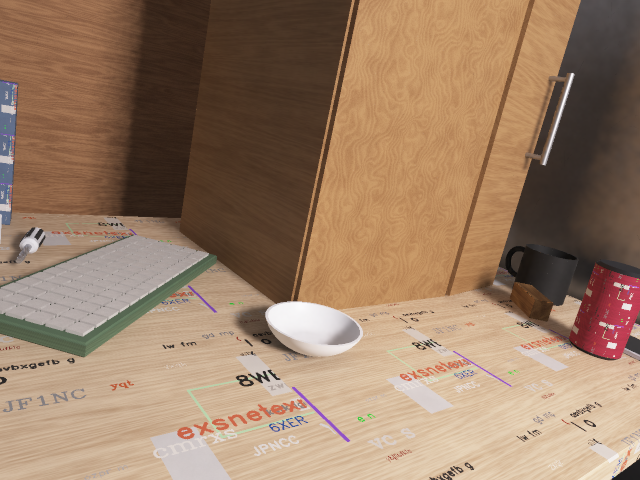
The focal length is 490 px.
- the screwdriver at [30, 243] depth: 0.592 metres
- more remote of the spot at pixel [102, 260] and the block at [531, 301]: The block at [531, 301]
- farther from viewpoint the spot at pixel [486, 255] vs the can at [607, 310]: The spot at pixel [486, 255]
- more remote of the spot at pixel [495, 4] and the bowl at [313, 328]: The spot at pixel [495, 4]
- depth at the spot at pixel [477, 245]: 0.788 metres
